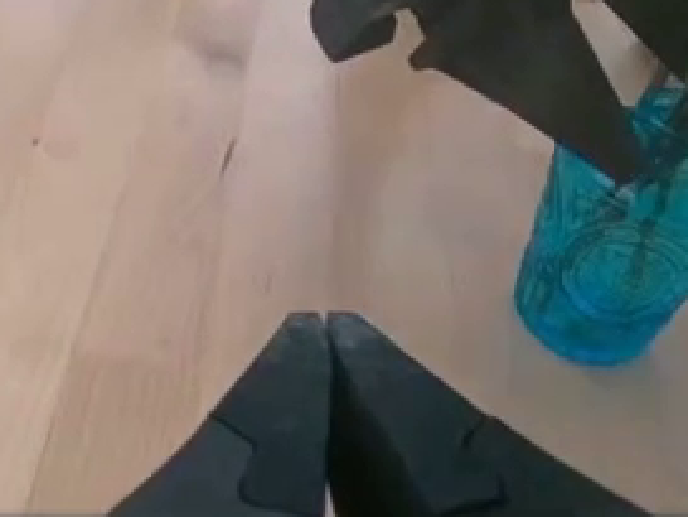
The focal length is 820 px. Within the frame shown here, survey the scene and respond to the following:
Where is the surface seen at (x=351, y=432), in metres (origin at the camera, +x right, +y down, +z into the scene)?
(0.001, 0.018, 0.086)

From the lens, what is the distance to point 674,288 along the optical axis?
0.303 metres

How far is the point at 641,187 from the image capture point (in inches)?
11.11

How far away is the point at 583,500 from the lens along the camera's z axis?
2.53 inches

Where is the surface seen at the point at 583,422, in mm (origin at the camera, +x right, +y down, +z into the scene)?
(83, 57, 302)

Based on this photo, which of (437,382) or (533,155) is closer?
(437,382)

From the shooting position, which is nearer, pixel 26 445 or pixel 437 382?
pixel 437 382

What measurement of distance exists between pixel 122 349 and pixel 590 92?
17.6 centimetres

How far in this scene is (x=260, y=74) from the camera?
426mm

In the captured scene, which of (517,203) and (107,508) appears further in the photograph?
(517,203)

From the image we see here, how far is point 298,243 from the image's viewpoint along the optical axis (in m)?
0.339

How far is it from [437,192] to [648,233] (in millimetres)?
111

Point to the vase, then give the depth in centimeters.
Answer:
[633, 238], 29.2 centimeters

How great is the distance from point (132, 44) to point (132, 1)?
0.048 meters

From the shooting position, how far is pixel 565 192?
0.971ft

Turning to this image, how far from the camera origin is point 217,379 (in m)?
0.282

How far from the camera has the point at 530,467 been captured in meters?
0.069

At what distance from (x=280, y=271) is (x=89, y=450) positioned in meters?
0.106
